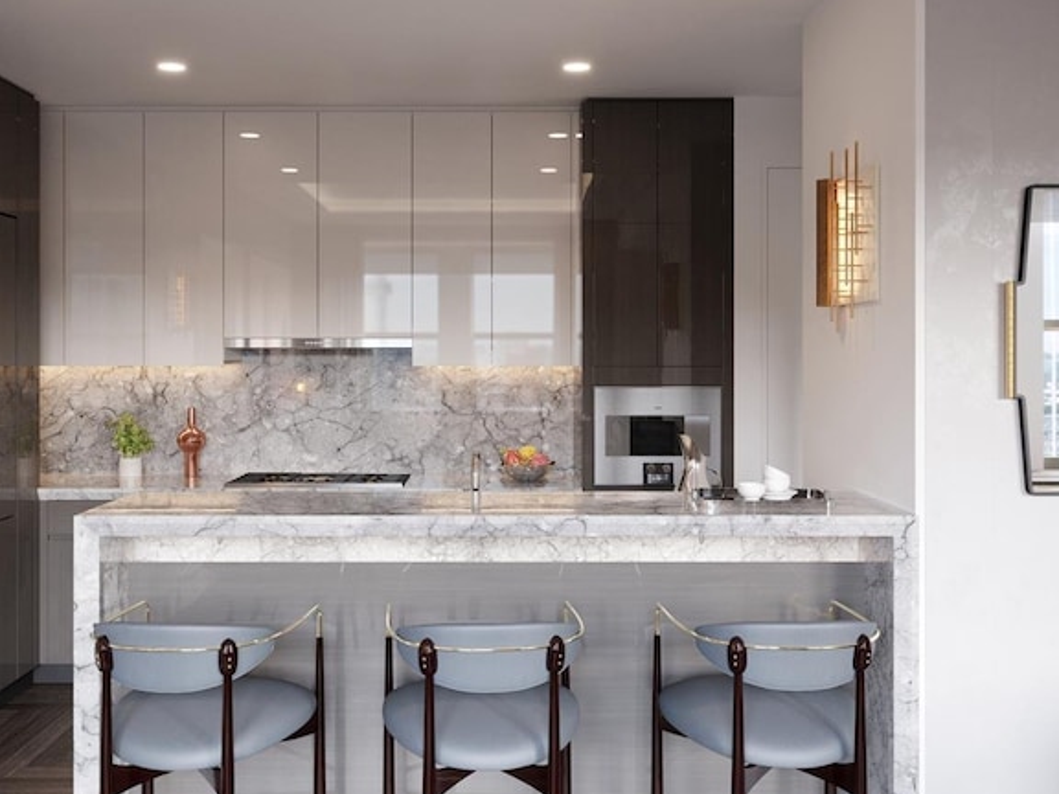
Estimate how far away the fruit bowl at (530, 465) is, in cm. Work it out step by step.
Edge pixels: (501, 465), (553, 465)
True span: about 23.2 cm
Span in pixels = 553 - 501 = 52 px
Focal length: about 1140 px
Distance from the camera = focal length * true span / span in pixels = 1140 * 23.2 / 52 = 508.6 cm
